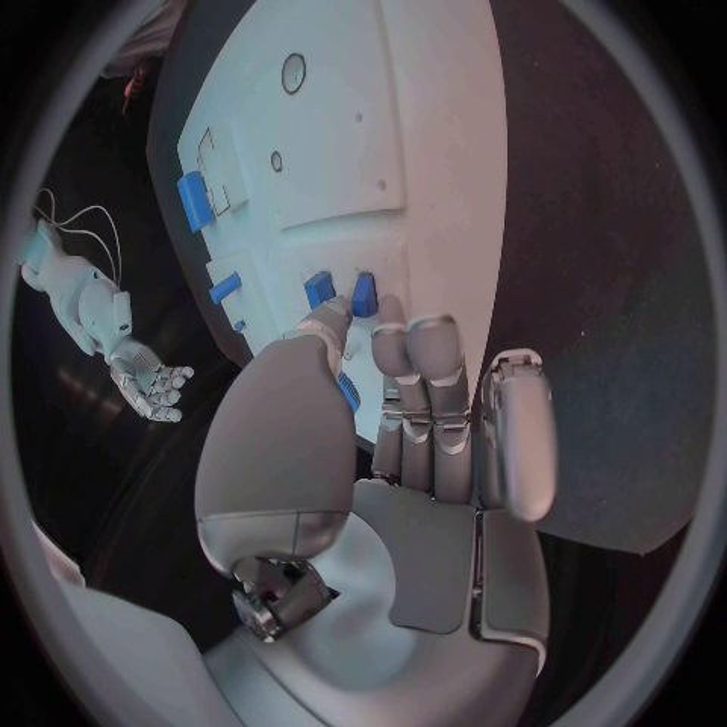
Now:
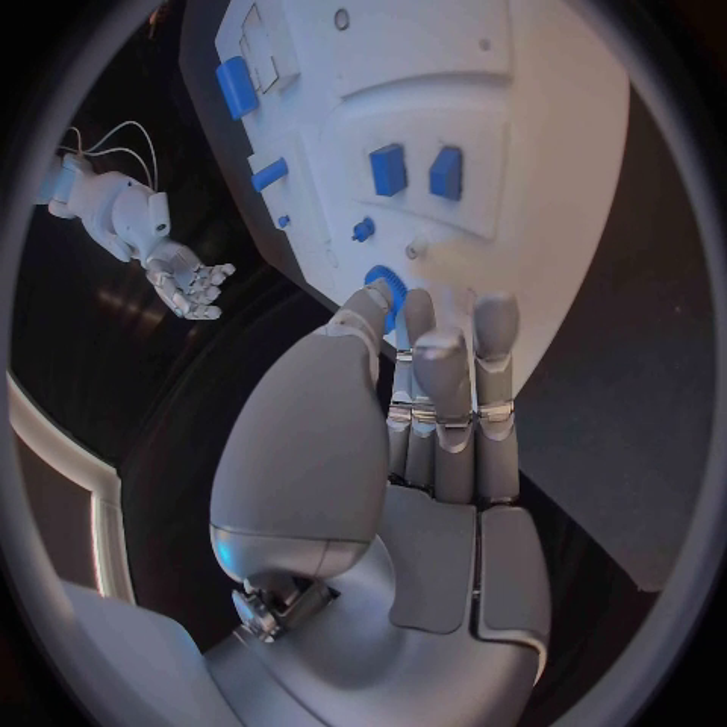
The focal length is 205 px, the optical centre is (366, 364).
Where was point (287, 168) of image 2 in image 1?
[240, 282]
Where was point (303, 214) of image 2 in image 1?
[257, 320]
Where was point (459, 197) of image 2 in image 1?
[376, 310]
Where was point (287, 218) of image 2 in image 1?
[243, 323]
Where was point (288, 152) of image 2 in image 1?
[241, 267]
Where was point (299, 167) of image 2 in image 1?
[250, 281]
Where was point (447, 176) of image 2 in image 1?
[362, 300]
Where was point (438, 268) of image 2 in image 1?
[371, 364]
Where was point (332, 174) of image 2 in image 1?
[279, 290]
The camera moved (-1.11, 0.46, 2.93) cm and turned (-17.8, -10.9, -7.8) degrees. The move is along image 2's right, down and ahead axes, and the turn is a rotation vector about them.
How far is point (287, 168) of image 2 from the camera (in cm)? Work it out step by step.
Match in image 1: (240, 282)
Lens distortion: too large to triangulate
Depth ≈ 16.8 cm
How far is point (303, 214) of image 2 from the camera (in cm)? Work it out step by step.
Match in image 1: (257, 320)
Lens distortion: too large to triangulate
Depth ≈ 21.2 cm
